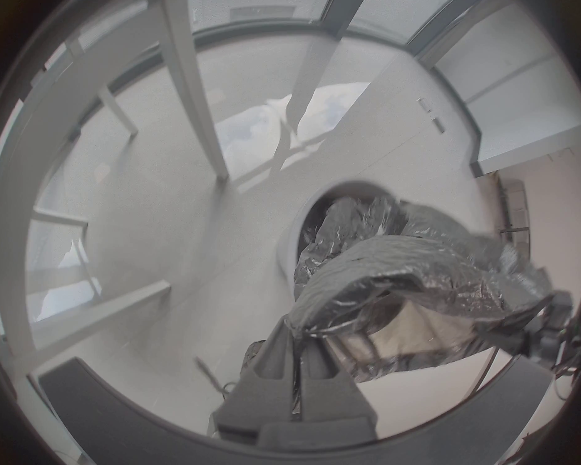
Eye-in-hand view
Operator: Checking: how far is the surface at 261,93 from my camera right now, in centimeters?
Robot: about 44.3 cm
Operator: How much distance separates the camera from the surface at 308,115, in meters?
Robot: about 0.474 m
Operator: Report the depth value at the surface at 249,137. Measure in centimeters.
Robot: about 42.1 cm
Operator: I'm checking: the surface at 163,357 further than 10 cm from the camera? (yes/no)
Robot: yes
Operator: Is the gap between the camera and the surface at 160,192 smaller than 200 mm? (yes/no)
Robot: no
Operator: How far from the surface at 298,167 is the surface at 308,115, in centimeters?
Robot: about 21.9 cm
